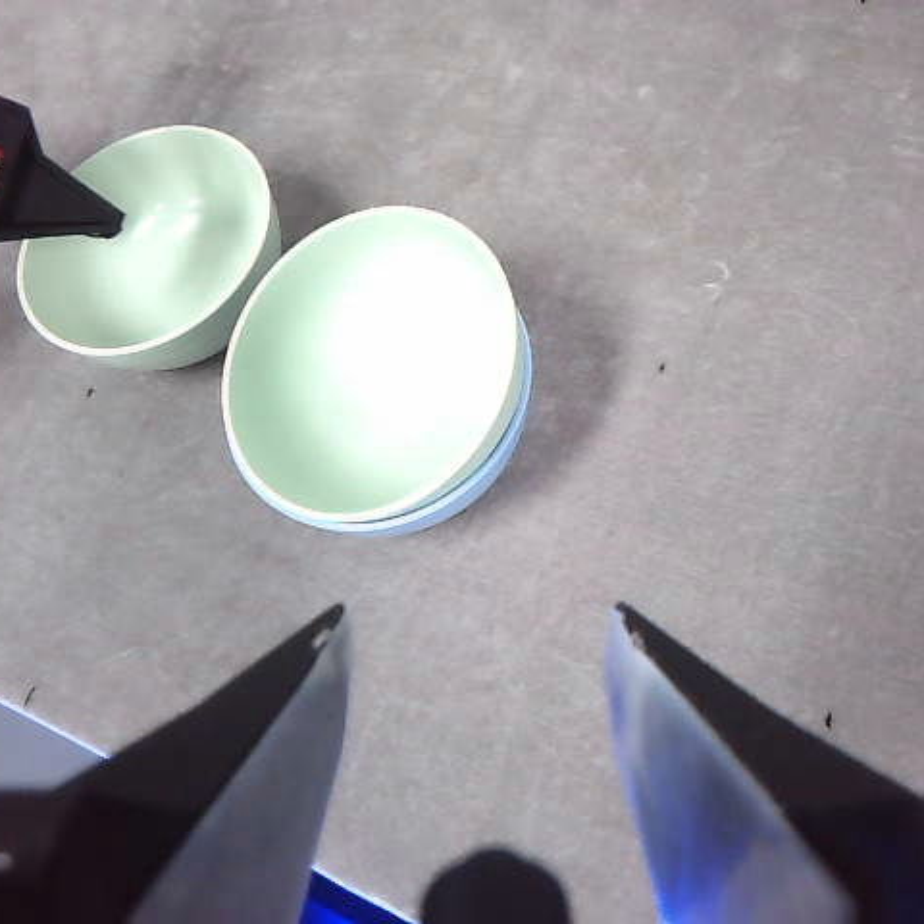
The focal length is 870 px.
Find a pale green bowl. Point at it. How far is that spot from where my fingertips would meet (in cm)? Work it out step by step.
Where the fingertips would meet: at (480, 626), depth ≈ 13.4 cm
Pale green bowl: at (151, 297), depth ≈ 47.9 cm
Forward = object depth - fingertip depth = 47.9 - 13.4 = 34.5 cm
Right of the fingertips ≈ -18.1 cm
Down from the fingertips ≈ -11.5 cm
Total distance = √(forward² + right² + down²) = √(34.5² + (-18.1)² + (-11.5)²) = 40.6 cm
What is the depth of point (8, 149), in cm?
38.6
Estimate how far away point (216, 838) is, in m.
0.079
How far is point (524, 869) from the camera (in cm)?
33.2
